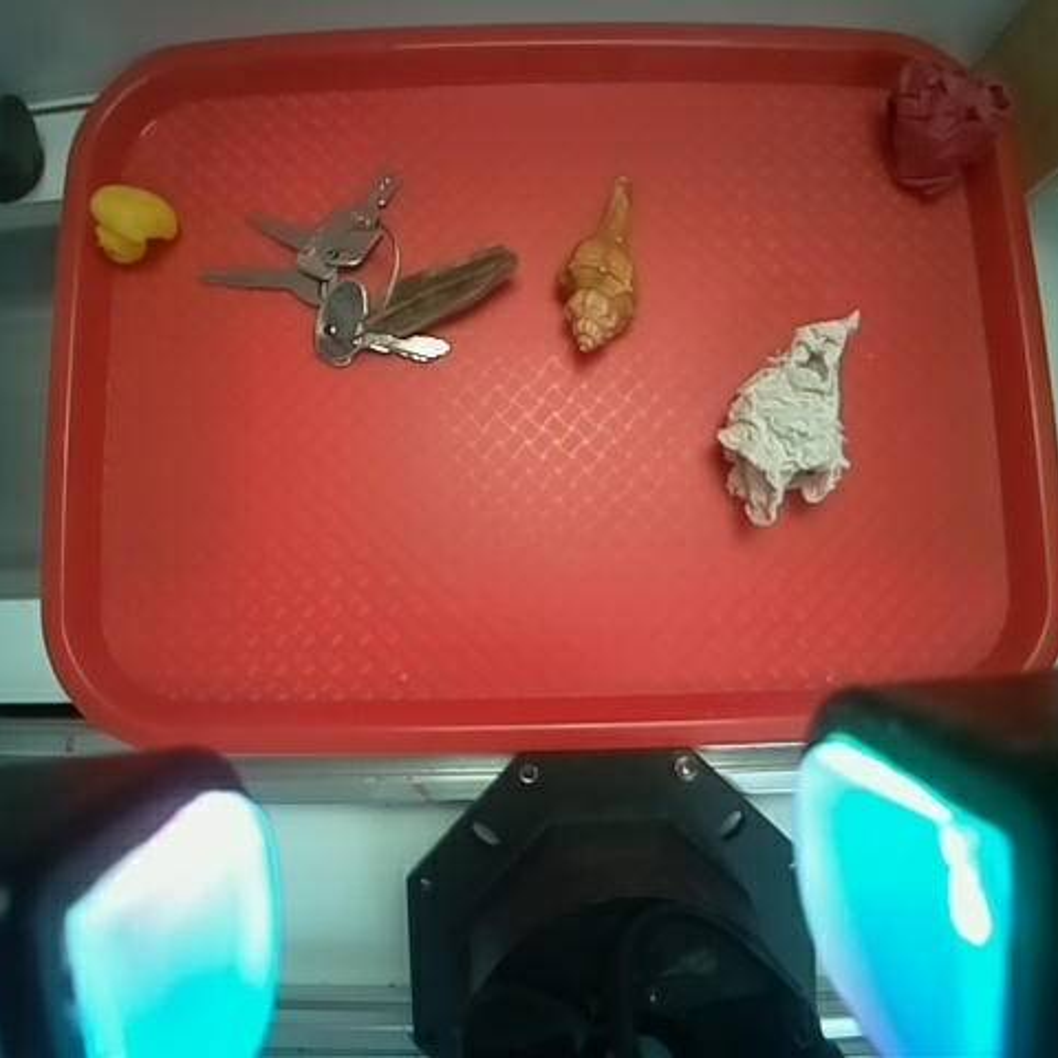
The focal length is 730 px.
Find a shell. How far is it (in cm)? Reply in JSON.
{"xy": [600, 270], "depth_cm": 27.6}
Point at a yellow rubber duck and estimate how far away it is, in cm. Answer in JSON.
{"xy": [133, 221], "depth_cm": 28.3}
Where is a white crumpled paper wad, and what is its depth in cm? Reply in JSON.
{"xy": [790, 419], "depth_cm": 27.4}
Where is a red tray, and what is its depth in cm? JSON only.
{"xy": [536, 640], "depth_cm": 29.1}
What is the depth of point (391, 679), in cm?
28.8
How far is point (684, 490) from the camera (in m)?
0.298
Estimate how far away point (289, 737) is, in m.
0.273
